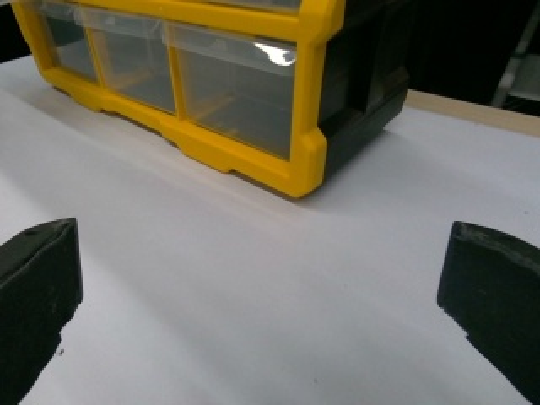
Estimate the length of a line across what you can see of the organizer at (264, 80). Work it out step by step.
Physical size ~ 33.2 cm
Edge pixels: (75, 98), (404, 98)
Size in the image = 404 - 75 = 329 px
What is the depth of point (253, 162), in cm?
26.0
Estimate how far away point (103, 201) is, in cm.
27.5
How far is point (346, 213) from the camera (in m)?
0.247
